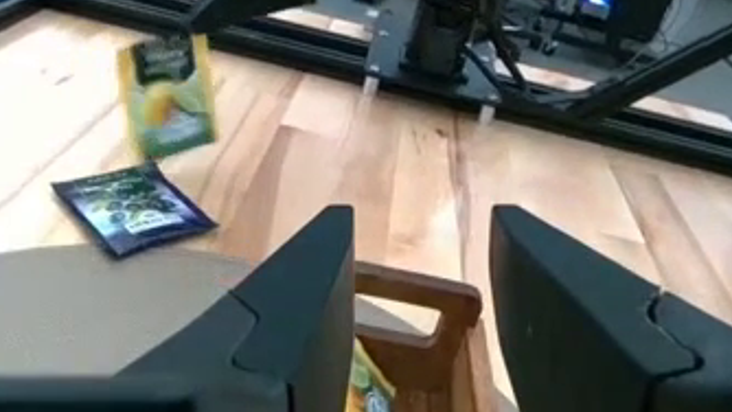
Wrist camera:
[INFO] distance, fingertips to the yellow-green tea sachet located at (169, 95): 35.3 cm
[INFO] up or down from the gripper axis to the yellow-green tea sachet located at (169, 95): down
